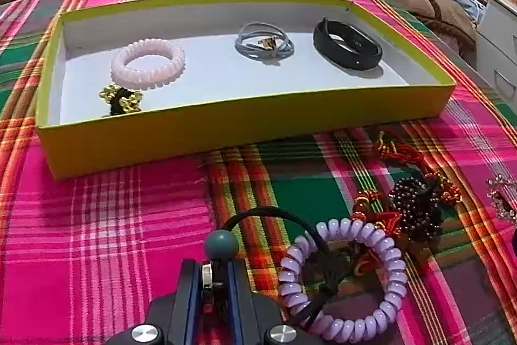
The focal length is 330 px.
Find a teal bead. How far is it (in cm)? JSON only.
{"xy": [220, 244], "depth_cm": 12.1}
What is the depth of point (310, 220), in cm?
15.2
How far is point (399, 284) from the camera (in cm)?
11.3
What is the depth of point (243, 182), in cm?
16.2
